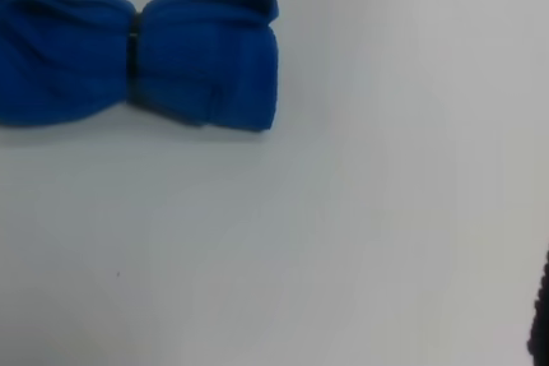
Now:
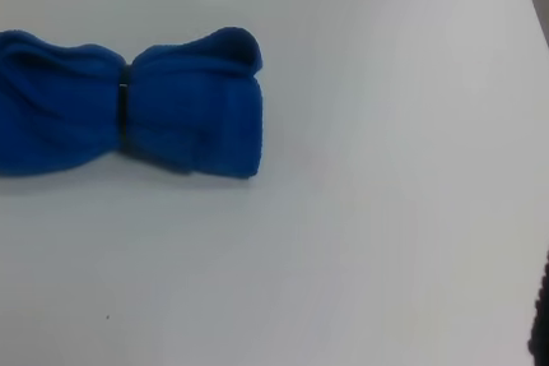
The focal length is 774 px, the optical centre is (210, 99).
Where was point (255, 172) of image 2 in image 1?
[269, 127]
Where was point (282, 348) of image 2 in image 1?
[294, 307]
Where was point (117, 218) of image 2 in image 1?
[127, 172]
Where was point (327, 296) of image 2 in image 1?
[342, 254]
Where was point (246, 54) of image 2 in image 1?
[262, 2]
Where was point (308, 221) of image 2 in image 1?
[324, 176]
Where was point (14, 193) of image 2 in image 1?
[20, 144]
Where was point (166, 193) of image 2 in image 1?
[177, 146]
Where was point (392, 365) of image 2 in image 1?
[407, 325]
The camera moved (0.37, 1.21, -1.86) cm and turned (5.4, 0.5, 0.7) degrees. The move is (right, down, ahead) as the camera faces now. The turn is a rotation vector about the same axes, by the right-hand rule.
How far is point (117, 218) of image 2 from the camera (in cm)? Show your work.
In image 1: (127, 172)
Lens distortion: small
Without the rotation = (127, 172) rotated by (-5.4, -0.5, -0.7) degrees = (120, 248)
Shift in y = 248 − 218 = 30 px
Pixels from centre = 248 − 99 = 149 px
Depth = (focal length × move down − pixels from centre × move ahead) / shift = (774 × 1.21 − 149 × (-1.86)) / 30 = (936.54 − (-277.14)) / 30 = 1213.68 / 30 = 40.5 cm
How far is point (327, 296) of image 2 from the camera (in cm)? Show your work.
In image 1: (342, 254)
Lens distortion: small
Without the rotation = (342, 254) rotated by (-5.4, -0.5, -0.7) degrees = (340, 330)
Shift in y = 330 − 296 = 34 px
Pixels from centre = 330 − 99 = 231 px
Depth = (focal length × move down − pixels from centre × move ahead) / shift = (774 × 1.21 − 231 × (-1.86)) / 34 = (936.54 − (-429.66)) / 34 = 1366.2 / 34 = 40.2 cm
